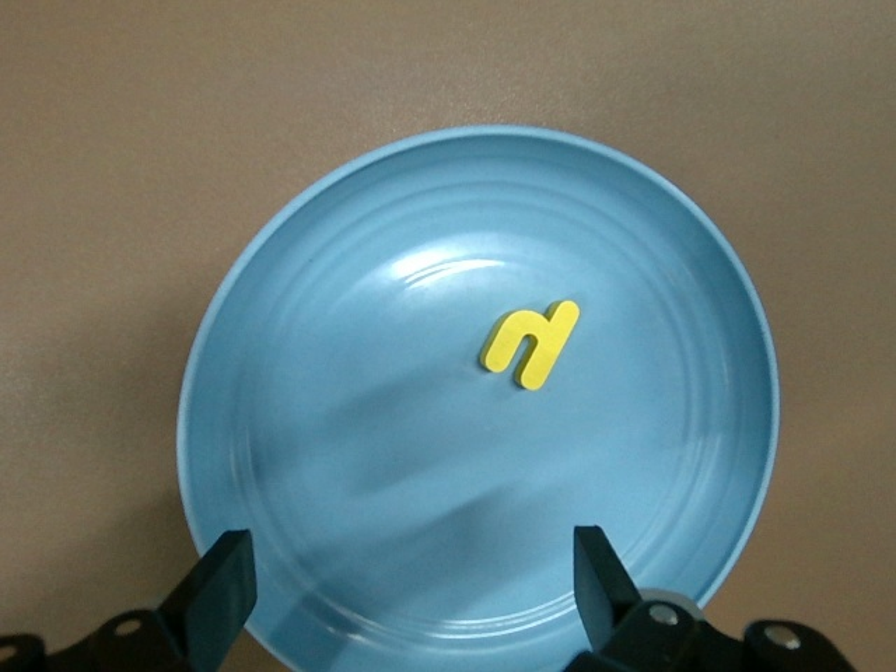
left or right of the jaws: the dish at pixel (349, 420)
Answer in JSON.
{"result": "left"}
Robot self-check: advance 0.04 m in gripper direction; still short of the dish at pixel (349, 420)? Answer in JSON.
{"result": false}
